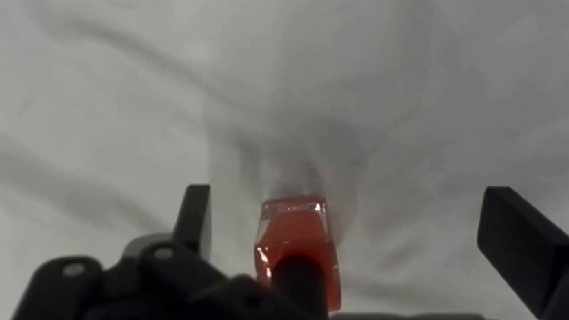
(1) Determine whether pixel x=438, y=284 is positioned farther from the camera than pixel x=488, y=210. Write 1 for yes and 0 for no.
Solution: 1
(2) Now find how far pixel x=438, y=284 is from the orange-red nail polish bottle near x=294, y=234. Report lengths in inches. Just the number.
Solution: 3.0
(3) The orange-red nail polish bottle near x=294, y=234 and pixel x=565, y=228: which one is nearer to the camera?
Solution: orange-red nail polish bottle near x=294, y=234
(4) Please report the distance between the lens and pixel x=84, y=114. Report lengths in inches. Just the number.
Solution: 8.0
